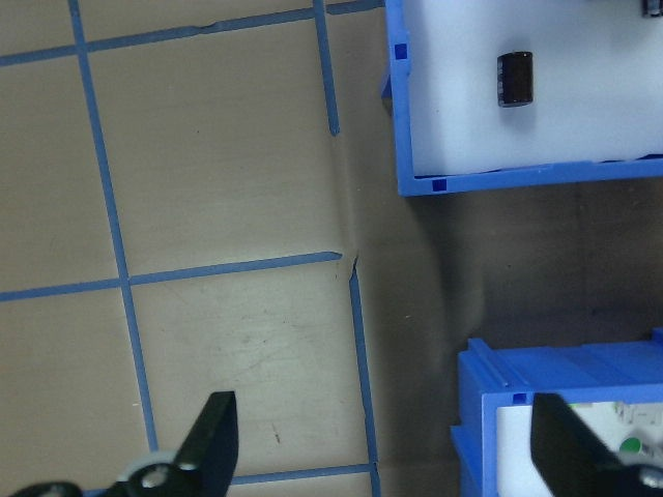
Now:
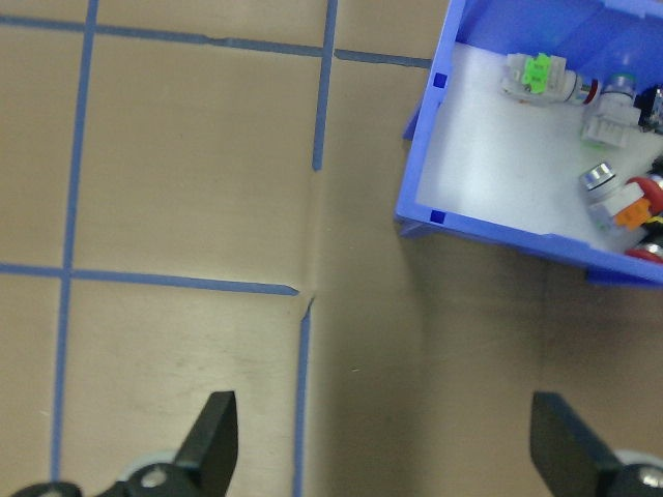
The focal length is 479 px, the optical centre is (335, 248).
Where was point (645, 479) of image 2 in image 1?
on the gripper
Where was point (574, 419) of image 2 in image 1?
on the gripper
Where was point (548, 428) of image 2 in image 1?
on the gripper
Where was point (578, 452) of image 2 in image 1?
on the gripper
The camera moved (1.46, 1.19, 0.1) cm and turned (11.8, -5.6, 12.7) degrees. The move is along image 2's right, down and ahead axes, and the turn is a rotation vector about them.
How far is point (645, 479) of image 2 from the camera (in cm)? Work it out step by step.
Match in image 1: it moves with the camera, so can't triangulate
Estimated depth ≈ 9.6 cm
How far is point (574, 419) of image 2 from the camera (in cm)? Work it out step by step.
Match in image 1: it moves with the camera, so can't triangulate
Estimated depth ≈ 12.1 cm
